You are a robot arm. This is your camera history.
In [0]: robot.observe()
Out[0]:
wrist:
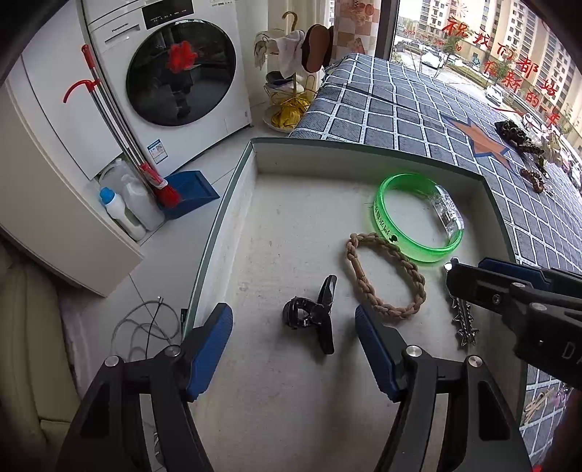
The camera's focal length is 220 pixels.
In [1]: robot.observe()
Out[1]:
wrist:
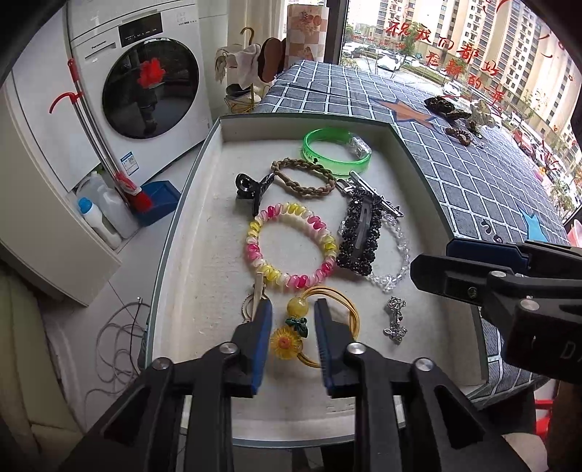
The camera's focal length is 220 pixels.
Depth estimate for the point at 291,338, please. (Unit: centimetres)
12.5 cm
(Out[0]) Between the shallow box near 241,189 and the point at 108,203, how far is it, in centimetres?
83.3 cm
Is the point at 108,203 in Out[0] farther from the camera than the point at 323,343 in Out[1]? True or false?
true
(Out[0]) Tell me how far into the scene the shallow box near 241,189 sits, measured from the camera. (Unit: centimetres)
15.0 cm
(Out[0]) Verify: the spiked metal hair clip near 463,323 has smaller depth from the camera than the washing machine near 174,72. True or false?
true
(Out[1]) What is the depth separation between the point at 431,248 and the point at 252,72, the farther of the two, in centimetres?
64.8 cm
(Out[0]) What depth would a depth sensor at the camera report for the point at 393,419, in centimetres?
9.4 cm
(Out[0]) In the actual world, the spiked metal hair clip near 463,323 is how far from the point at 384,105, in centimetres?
29.3 cm
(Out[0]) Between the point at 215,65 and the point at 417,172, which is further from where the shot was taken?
the point at 215,65
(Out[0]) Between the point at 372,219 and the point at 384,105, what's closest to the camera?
the point at 372,219
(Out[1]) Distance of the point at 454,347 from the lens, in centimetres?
12.7 cm
